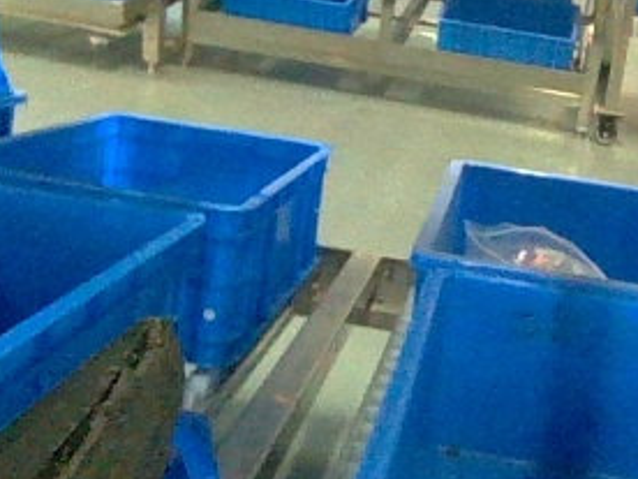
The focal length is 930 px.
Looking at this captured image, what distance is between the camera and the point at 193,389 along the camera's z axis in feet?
3.00

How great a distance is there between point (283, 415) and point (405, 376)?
0.27 m

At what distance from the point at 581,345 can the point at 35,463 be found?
2.411 ft

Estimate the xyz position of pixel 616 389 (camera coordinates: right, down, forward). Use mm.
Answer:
(253, 129, 777)

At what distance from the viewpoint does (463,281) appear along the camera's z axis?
777 millimetres

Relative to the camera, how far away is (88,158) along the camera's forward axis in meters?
1.23

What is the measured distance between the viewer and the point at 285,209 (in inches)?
41.38

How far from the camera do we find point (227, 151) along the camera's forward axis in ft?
4.12

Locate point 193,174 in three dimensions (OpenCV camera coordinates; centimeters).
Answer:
(-16.5, -8.9, 127.2)

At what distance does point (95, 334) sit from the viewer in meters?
0.68

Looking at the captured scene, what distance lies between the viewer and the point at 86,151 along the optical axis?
1.22 meters

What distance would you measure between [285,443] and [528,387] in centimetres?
22.1

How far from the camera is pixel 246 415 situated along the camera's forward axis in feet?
2.71

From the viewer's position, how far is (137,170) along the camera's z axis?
1.29m

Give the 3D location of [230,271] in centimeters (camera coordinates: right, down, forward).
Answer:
(-8.3, 3.0, 91.8)
